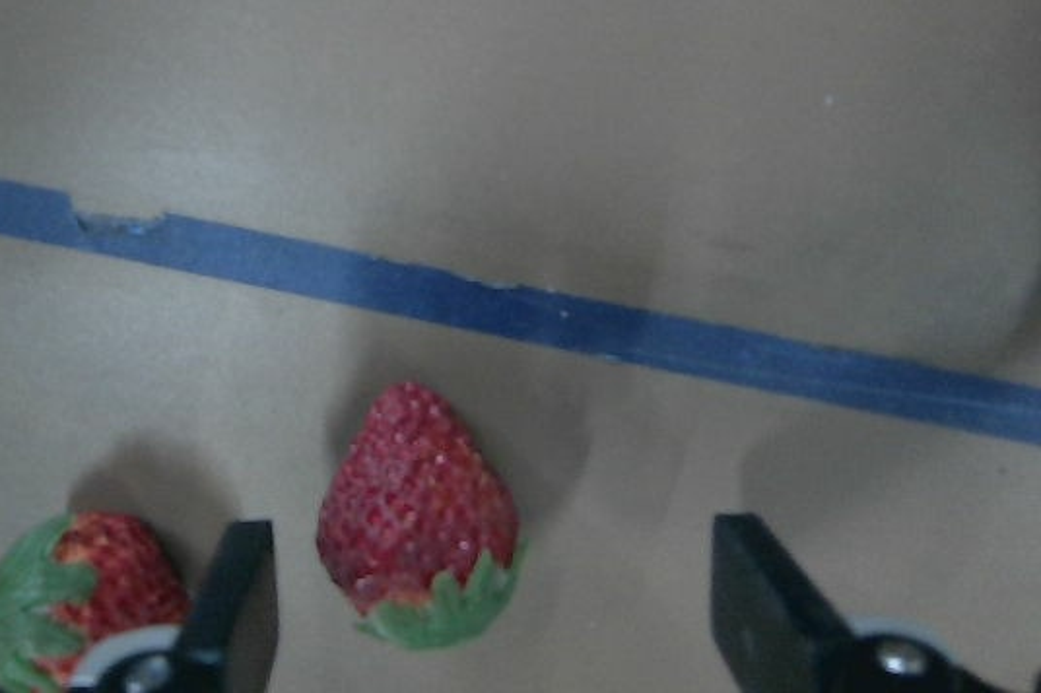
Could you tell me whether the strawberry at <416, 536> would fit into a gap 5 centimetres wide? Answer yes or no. yes
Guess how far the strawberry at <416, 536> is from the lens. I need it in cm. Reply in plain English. Roughly 13.2 centimetres.
